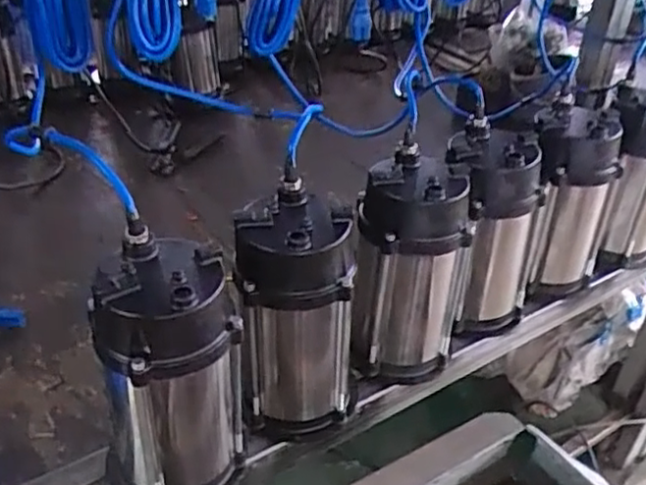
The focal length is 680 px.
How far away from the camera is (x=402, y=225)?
2.363 ft

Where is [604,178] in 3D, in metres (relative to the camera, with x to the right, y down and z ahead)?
(0.359, -0.082, 0.873)

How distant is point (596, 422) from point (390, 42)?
3.492 feet

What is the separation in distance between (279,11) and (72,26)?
0.291 metres

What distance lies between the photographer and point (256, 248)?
638 millimetres

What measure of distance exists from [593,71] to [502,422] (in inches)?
35.36

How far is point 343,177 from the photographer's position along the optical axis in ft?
3.942

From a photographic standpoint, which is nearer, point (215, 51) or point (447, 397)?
point (215, 51)

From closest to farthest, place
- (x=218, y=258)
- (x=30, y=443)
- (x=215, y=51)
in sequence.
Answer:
(x=218, y=258), (x=30, y=443), (x=215, y=51)

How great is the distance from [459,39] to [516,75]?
1.679 feet

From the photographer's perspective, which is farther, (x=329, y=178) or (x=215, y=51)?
(x=215, y=51)

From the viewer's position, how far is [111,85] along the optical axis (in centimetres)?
135.0

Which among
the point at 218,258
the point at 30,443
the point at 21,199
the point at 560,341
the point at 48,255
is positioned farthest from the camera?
the point at 560,341

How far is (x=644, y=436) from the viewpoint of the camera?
160.8cm

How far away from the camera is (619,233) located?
1.019 metres

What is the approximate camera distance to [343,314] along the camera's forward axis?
68.3 centimetres

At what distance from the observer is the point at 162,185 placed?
118.3cm

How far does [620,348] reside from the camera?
1.585m

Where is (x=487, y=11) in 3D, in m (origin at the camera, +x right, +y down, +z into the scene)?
(0.454, -0.638, 1.888)

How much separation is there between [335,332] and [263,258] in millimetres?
114

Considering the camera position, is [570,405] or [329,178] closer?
[329,178]

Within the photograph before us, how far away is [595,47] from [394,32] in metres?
0.543

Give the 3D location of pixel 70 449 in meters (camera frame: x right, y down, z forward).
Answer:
(-0.272, 0.222, 0.736)
